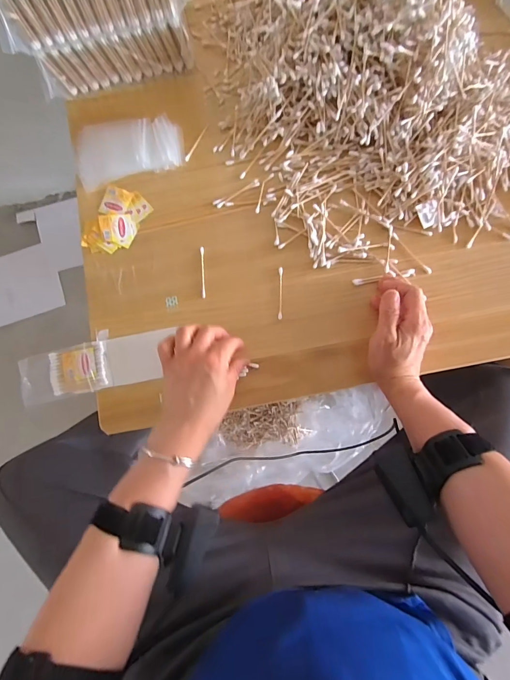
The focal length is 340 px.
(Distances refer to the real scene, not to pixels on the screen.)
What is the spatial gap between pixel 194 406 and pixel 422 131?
0.463 metres

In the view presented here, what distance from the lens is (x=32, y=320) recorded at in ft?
3.349

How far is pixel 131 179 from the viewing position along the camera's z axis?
492mm

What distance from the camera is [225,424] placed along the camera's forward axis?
0.895m

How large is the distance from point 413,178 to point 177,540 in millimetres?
507

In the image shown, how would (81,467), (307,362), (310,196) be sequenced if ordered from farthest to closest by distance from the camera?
(81,467) > (310,196) > (307,362)

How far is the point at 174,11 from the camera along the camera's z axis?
1.447ft

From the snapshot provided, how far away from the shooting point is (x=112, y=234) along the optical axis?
1.561 ft

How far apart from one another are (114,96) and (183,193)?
0.668 ft

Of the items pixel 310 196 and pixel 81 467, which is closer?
pixel 310 196

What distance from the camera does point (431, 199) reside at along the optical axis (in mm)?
452

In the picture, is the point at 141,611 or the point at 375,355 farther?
the point at 375,355

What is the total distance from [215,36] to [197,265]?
0.367 meters

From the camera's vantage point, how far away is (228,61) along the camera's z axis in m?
0.518

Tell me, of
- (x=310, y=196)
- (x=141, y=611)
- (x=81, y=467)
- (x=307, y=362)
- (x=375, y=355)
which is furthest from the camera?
(x=81, y=467)

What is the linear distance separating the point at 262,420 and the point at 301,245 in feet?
1.760

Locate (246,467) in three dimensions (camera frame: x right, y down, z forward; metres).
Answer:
(-0.023, 0.324, 0.860)

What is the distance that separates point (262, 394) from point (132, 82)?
20.11 inches

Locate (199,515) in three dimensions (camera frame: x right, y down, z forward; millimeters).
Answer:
(-53, 166, 321)

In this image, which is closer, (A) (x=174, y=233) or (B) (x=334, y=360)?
(B) (x=334, y=360)

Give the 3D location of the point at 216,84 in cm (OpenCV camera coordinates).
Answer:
(-5.9, -39.0, 51.8)

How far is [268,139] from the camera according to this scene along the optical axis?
0.483m

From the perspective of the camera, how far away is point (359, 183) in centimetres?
47.4
